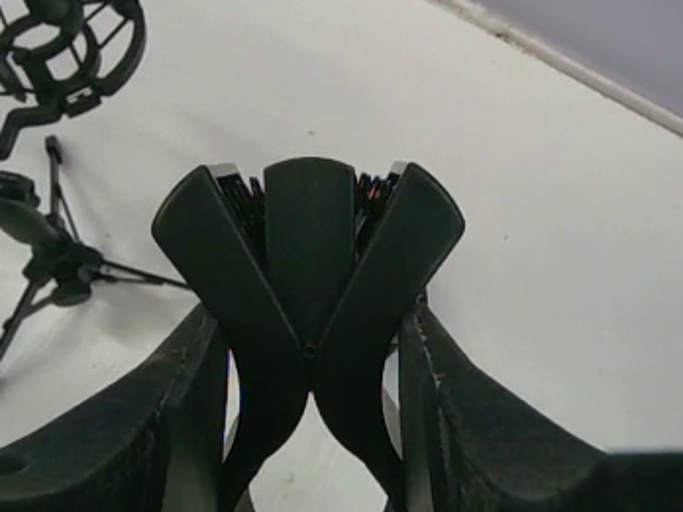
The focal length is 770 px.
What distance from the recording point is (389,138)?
0.54 metres

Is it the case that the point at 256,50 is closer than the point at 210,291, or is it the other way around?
the point at 210,291

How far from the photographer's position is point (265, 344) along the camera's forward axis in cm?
13.0

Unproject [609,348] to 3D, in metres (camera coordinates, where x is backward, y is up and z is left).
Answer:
(-0.510, -0.061, -0.177)

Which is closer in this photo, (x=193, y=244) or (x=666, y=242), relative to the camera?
(x=193, y=244)

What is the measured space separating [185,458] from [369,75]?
0.48 meters

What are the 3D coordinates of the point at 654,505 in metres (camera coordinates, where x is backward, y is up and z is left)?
(-0.034, -0.011, -0.014)

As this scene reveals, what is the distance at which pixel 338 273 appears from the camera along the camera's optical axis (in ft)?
0.43

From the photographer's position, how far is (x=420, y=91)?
0.55 m

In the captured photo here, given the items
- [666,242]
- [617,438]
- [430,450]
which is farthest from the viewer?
[666,242]

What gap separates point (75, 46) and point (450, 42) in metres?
0.29

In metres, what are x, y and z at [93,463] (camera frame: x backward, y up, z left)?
(-0.076, -0.020, 0.024)

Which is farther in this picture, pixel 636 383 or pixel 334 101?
pixel 334 101

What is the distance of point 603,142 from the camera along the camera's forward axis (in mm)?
546

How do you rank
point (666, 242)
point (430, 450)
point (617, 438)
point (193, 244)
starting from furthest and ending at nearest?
point (666, 242) → point (617, 438) → point (193, 244) → point (430, 450)

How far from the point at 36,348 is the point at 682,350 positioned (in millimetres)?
422

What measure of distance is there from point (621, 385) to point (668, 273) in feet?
0.28

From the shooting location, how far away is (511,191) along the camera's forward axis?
535 millimetres

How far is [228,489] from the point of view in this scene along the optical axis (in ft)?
0.43

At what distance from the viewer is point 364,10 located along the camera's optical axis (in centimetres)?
56.5

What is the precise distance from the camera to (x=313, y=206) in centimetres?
13.3

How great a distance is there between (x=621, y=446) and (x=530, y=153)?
0.20 meters
